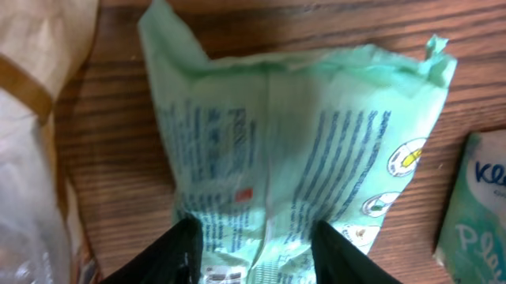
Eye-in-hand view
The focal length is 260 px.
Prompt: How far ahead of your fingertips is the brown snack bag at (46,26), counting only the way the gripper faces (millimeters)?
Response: Around 8 mm

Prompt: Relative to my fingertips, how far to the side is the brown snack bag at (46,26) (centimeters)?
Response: Left by 5.8 cm

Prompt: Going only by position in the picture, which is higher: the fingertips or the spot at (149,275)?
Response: The fingertips

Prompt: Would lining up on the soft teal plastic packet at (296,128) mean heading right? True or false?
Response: True

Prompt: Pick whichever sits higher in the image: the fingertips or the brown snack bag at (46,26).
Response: The brown snack bag at (46,26)

